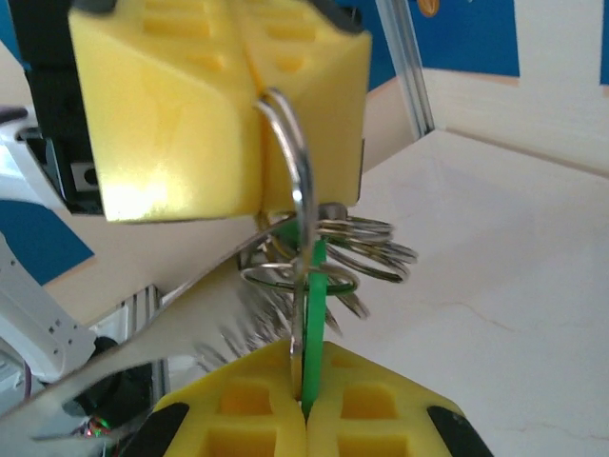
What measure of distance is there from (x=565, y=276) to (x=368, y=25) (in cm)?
59.4

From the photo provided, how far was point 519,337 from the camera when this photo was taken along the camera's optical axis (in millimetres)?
412

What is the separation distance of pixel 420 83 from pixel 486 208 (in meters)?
0.38

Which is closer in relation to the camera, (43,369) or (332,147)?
(332,147)

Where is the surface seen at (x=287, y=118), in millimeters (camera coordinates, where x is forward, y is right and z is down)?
(49, -2, -14)

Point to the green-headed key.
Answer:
(312,286)

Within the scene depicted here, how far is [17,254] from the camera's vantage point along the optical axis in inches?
27.39

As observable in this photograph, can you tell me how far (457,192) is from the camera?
645 millimetres

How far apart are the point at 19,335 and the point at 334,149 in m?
0.48

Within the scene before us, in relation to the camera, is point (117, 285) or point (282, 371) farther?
point (117, 285)

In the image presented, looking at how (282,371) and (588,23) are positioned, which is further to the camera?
(588,23)

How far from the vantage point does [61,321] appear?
439 mm

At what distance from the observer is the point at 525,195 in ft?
1.88

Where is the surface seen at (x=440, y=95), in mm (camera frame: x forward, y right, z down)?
(800, 296, -286)

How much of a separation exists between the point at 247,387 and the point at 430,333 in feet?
1.43

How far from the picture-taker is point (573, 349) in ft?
1.24

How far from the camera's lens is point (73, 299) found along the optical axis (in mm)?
770

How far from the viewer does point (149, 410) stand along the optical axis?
541mm
